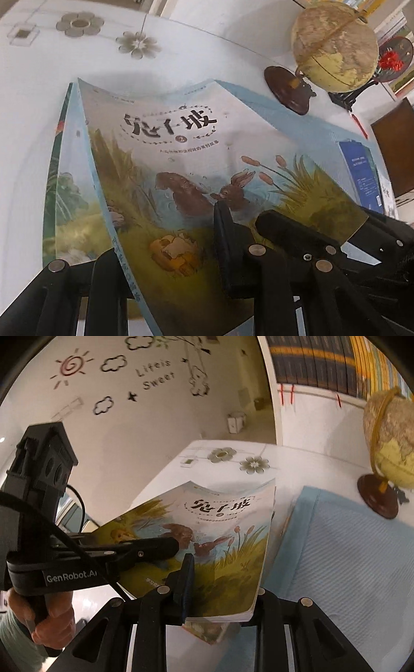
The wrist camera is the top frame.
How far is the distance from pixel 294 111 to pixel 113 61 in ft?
1.149

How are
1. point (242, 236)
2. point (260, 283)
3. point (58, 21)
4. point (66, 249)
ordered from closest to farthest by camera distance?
1. point (260, 283)
2. point (242, 236)
3. point (66, 249)
4. point (58, 21)

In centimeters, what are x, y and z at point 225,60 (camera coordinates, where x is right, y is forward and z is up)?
(3.9, 39.5, 20.8)

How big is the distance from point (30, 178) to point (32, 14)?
0.307 metres

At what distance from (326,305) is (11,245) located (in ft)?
0.754

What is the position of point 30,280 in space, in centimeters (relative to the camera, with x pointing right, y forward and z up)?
(-15.4, 13.3, -10.5)

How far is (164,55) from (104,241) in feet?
0.954

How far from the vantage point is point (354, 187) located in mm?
424

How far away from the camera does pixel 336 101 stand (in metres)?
0.611

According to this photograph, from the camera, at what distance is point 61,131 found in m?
0.167

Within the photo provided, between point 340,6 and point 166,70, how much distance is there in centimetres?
32.5

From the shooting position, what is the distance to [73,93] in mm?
188

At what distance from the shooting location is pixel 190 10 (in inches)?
14.00

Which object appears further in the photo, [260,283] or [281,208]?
[281,208]

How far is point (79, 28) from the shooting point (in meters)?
0.260

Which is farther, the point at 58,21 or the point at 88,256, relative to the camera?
the point at 58,21

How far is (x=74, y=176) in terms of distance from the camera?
16.1 centimetres

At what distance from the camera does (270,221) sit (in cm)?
13.9

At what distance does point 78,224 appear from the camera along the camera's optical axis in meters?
0.149

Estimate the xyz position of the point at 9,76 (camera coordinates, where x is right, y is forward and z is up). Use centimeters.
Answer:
(-25.0, 18.0, 11.2)

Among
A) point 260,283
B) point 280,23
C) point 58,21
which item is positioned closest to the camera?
point 260,283

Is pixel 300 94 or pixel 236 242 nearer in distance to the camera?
pixel 236 242

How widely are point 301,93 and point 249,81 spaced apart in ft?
0.474
